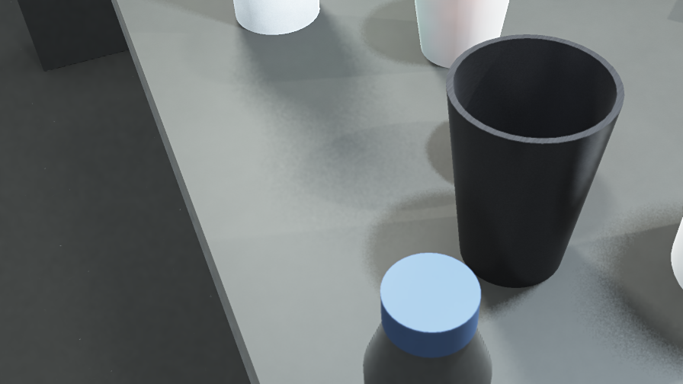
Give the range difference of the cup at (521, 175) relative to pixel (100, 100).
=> -141.8 centimeters
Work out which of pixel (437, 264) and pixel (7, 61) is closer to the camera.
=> pixel (437, 264)
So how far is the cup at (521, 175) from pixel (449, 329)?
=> 12.4 centimeters
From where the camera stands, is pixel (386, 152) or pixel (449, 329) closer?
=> pixel (449, 329)
